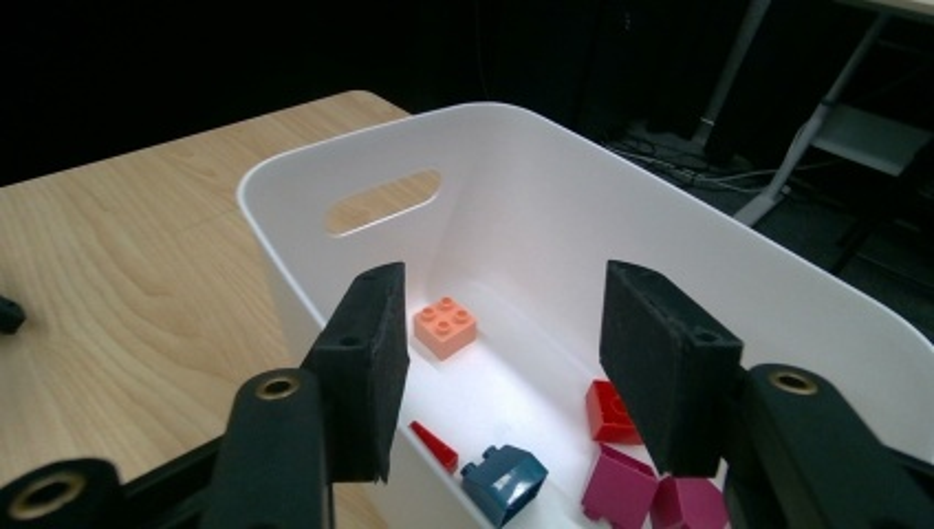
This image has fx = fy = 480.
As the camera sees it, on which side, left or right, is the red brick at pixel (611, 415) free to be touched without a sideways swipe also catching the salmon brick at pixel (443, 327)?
Right
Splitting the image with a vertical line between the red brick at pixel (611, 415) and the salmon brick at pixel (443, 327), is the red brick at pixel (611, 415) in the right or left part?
Right
